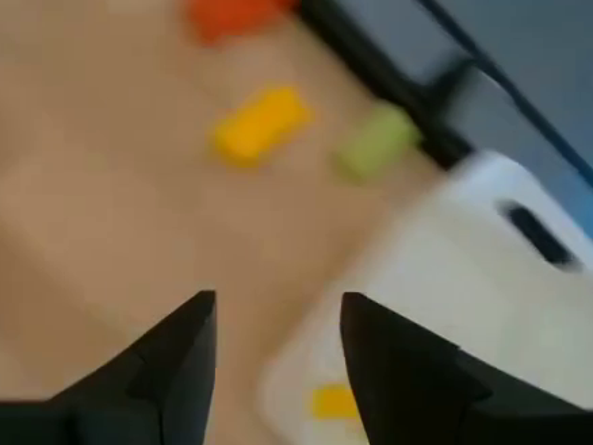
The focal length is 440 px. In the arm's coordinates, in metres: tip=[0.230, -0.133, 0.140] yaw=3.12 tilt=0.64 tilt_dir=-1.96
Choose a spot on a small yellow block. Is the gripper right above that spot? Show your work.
Small yellow block: at (256, 127)
Going straight down, the gripper lands at: (184, 336)
Gap right in the image ≈ 0.040 m
Gap up in the image ≈ 0.131 m
Image right, in the arm's axes = (cos(yaw), sin(yaw)) = (cos(3.12), sin(3.12)) = (-1.000, 0.022)
Image up, in the arm's axes = (-sin(yaw), cos(yaw)) = (-0.022, -1.000)
Move = gap right × image right + gap up × image up = 0.040 × (-1.000, 0.022) + 0.131 × (-0.022, -1.000) = (-0.043, -0.130) m
New position = tip + move = (0.230, -0.133) + (-0.043, -0.130) = (0.187, -0.263) m
Length of the move = √((-0.043)² + (-0.130)²) = 0.137 m
Lined up (within 0.02 m)? 0.137 ≥ 0.02, so no
